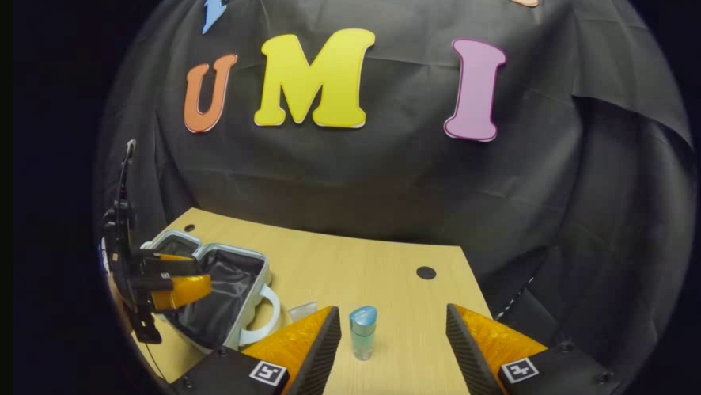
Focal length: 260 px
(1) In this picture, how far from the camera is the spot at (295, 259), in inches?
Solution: Roughly 26.4 inches
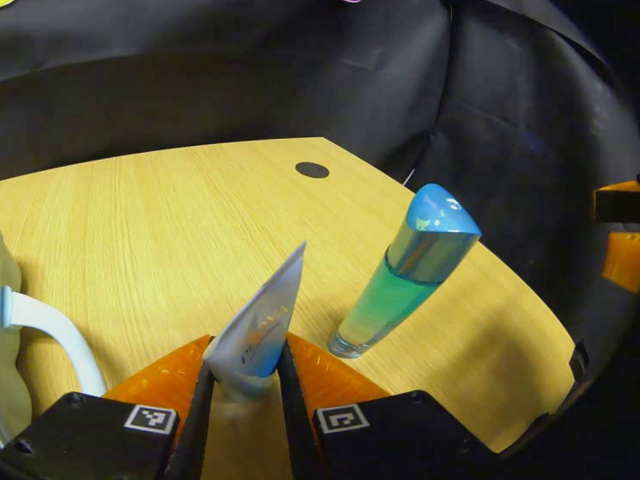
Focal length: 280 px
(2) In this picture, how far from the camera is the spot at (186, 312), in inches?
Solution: Roughly 7.3 inches
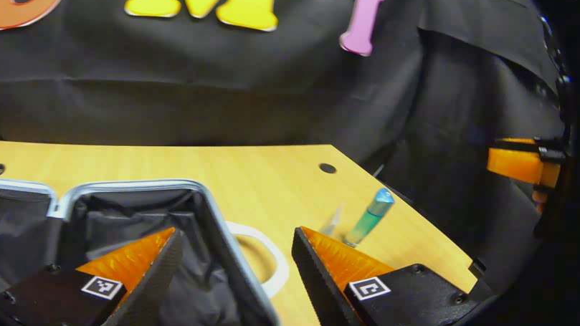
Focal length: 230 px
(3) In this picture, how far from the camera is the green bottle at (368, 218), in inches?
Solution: Roughly 13.0 inches
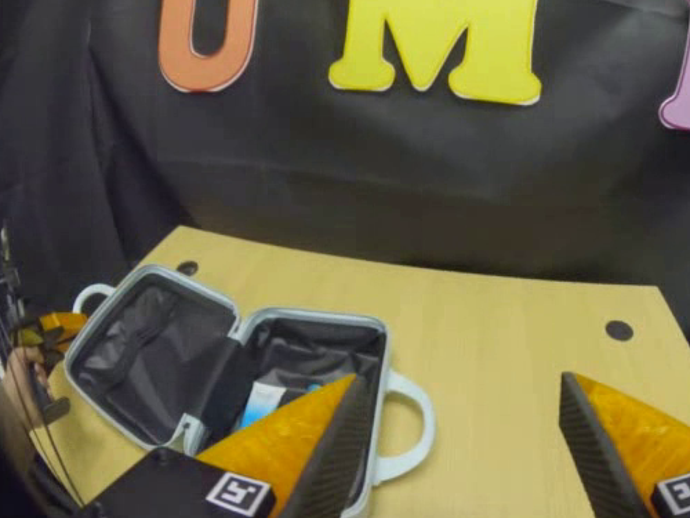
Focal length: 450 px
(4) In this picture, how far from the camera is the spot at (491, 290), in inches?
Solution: Roughly 30.7 inches
